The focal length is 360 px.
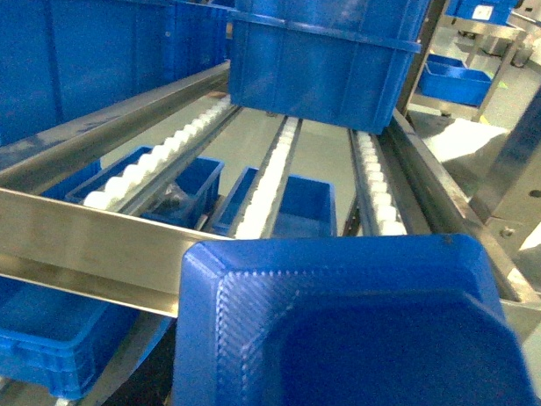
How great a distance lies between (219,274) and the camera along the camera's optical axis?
68 millimetres

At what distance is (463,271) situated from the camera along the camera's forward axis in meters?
0.067

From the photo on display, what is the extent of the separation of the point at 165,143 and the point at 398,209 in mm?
319

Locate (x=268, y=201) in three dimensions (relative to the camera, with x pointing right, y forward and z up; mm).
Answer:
(-3, 391, 1)

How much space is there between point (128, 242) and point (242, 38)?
1.638 feet

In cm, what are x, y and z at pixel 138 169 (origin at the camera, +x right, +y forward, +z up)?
(-14.9, 40.4, 3.8)

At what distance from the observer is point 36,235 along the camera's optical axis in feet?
0.954

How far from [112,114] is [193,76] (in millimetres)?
355

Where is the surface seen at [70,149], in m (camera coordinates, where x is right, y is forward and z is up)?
(-0.216, 0.386, 0.057)

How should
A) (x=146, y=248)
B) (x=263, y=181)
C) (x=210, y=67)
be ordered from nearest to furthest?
(x=146, y=248), (x=263, y=181), (x=210, y=67)

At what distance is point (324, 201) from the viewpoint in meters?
1.368

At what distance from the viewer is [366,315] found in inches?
2.44

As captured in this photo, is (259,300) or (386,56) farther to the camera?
(386,56)

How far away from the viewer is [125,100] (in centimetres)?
54.1

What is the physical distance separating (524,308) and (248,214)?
0.243m

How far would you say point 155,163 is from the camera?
0.430 metres

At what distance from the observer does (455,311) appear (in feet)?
0.202

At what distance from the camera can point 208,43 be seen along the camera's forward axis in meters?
0.905

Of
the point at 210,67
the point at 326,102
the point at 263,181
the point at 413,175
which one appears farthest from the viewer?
the point at 210,67

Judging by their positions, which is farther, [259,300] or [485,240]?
[485,240]

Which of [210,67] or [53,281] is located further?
[210,67]

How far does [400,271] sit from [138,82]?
2.129ft

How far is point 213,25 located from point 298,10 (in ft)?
1.202
